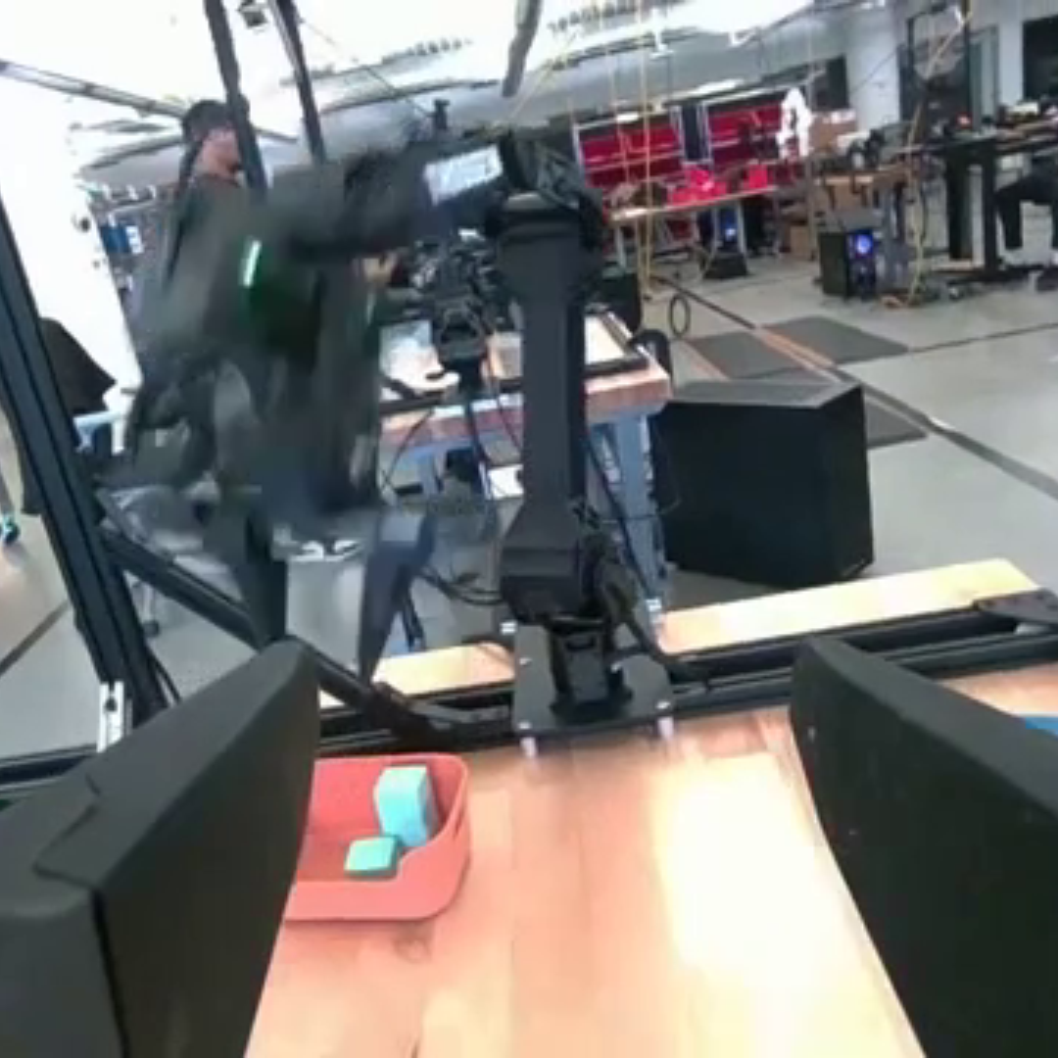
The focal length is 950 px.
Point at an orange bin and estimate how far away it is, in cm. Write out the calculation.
Position in the image: (330, 897)
Opposite edges: (377, 756), (377, 921)
Size in the image = 921 − 756 = 165 px
True size ≈ 10.8 cm
Distance = focal length × true size / size in the image = 950 × 10.8 / 165 = 62.2 cm
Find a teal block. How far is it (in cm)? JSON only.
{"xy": [404, 792], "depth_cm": 60.7}
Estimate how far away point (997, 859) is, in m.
0.072
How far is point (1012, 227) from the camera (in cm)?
540.0
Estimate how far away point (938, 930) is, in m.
0.080
